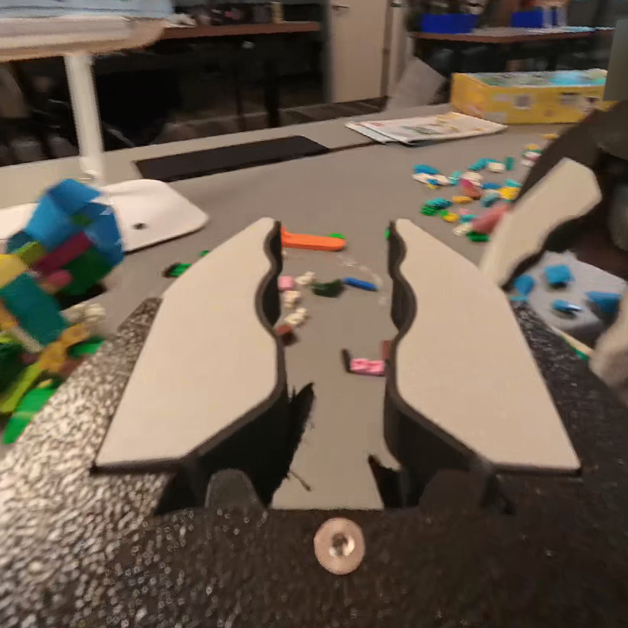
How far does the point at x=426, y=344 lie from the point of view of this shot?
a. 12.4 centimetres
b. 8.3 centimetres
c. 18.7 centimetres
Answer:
b.
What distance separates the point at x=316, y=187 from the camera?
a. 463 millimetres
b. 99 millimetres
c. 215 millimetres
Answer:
a.
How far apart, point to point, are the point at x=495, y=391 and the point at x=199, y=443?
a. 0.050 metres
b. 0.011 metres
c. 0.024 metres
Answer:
a.
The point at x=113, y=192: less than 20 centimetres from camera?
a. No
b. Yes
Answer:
a.
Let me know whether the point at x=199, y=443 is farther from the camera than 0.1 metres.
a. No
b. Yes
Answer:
a.
